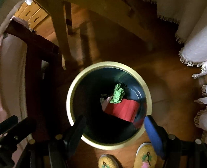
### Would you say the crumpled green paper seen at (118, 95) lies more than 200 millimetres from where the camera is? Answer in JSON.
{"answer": true}

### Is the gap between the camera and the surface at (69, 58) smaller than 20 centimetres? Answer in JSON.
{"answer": false}

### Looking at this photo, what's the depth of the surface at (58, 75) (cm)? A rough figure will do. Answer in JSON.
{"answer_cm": 67}

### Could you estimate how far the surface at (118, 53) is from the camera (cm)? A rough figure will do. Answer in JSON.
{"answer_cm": 53}

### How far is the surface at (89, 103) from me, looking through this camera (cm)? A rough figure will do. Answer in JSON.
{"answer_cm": 39}

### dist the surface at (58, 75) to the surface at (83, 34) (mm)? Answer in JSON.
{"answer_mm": 337}

